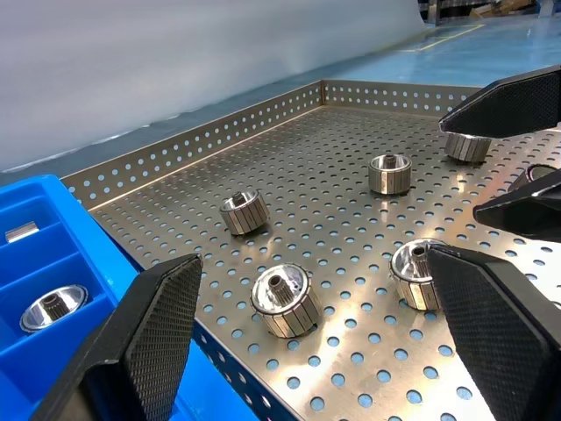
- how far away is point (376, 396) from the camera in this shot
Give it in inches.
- About 6.3 in.
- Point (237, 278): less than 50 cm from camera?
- yes
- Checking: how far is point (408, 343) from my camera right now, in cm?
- That's 18.3 cm.
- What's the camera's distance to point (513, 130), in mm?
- I'd estimate 172 mm.
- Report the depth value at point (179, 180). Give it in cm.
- Roughly 39.5 cm from the viewpoint.
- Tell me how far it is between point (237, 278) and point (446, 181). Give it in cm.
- Roughly 21.0 cm in a straight line.
